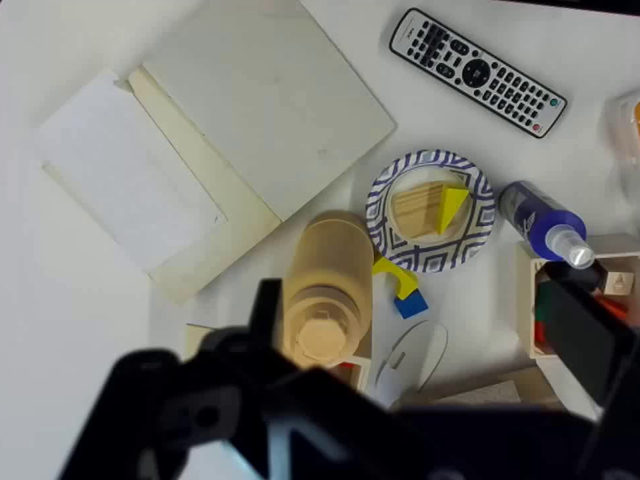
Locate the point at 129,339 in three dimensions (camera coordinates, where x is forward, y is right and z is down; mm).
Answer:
(724, -283, 148)

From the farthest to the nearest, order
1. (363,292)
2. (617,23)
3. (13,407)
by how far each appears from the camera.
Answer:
(13,407), (617,23), (363,292)

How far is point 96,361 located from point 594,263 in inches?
27.81

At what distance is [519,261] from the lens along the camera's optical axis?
1.984 feet

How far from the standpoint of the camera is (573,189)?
22.89 inches

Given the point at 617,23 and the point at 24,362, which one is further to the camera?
the point at 24,362

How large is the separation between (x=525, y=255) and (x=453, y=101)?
0.200 metres

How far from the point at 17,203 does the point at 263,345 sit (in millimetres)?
691

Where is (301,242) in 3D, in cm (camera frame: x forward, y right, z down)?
(58.6, -2.3, 0.3)

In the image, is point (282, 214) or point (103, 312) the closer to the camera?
point (282, 214)

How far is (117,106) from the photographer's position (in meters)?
0.569

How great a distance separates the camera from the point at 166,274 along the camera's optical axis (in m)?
0.637

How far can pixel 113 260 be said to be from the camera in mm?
684

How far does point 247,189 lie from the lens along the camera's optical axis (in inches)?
23.34

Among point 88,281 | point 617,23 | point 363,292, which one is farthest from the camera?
point 88,281

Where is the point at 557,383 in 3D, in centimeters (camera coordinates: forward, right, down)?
(65.9, 31.9, 19.4)

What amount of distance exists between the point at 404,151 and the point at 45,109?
458mm

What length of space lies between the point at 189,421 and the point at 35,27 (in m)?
0.649

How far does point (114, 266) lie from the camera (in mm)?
687

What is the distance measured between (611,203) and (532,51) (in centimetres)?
20.2

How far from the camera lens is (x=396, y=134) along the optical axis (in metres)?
0.585

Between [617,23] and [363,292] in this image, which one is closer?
[363,292]

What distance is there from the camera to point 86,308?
71.6 cm
